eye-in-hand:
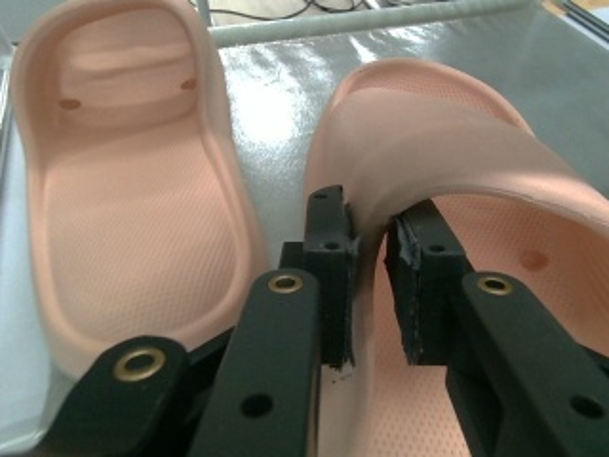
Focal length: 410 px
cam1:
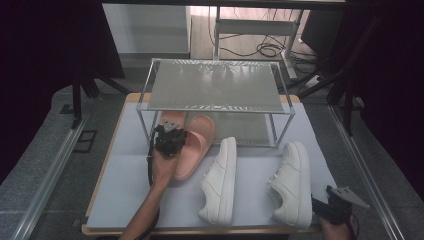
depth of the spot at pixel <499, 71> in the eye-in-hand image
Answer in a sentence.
As far as I can tell, the spot at pixel <499, 71> in the eye-in-hand image is 0.303 m from the camera.
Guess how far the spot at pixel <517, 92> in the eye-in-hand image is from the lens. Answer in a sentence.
The spot at pixel <517, 92> in the eye-in-hand image has a depth from the camera of 0.286 m.
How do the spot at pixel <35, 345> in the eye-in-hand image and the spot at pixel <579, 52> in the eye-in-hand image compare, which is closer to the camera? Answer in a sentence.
Looking at the spot at pixel <35, 345> in the eye-in-hand image and the spot at pixel <579, 52> in the eye-in-hand image, what sits nearer the lens is the spot at pixel <35, 345> in the eye-in-hand image.
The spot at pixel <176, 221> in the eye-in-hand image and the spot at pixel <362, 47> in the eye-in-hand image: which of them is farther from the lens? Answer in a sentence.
Given the spot at pixel <176, 221> in the eye-in-hand image and the spot at pixel <362, 47> in the eye-in-hand image, the farther one from the lens is the spot at pixel <362, 47> in the eye-in-hand image.
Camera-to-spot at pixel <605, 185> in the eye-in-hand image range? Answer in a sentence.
As far as I can tell, the spot at pixel <605, 185> in the eye-in-hand image is 0.228 m from the camera.
